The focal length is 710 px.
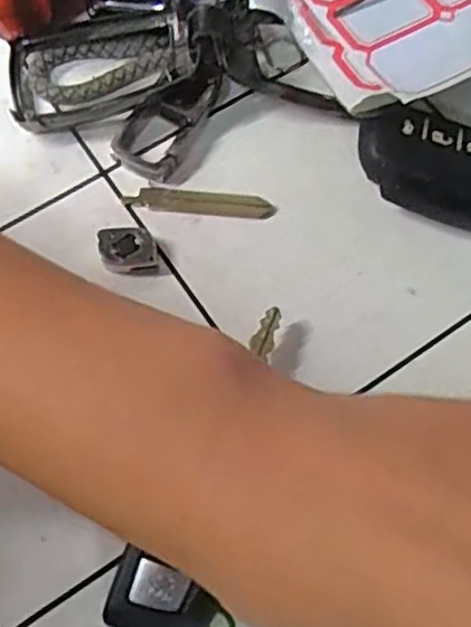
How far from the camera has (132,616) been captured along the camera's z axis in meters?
0.20

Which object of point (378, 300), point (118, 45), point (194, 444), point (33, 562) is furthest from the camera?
point (118, 45)

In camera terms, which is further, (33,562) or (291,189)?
(291,189)

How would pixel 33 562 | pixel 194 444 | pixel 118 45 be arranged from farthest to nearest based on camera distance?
pixel 118 45
pixel 33 562
pixel 194 444

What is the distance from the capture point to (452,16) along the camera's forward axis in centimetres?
26.2

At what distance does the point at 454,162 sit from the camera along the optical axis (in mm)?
248

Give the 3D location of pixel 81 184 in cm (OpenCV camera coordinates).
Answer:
(-5.7, -4.7, 26.5)

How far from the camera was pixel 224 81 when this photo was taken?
274mm

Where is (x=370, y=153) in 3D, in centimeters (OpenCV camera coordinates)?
(4.8, -5.7, 25.2)

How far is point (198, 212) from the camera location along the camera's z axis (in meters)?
0.26

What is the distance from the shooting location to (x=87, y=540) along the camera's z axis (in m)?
0.22

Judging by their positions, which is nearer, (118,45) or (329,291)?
(329,291)

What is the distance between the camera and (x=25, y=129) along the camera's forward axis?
0.882 feet

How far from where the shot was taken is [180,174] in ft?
0.87

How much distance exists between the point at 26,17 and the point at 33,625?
0.709ft

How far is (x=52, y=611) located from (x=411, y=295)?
0.15 meters

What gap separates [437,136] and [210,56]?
8.9 cm

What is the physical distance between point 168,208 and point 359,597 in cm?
16.4

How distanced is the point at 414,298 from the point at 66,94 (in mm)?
151

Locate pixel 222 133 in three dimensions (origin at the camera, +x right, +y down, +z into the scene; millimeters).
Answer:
(-5, -68, 273)

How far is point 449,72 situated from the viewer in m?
0.25

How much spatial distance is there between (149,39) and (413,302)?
0.14 meters
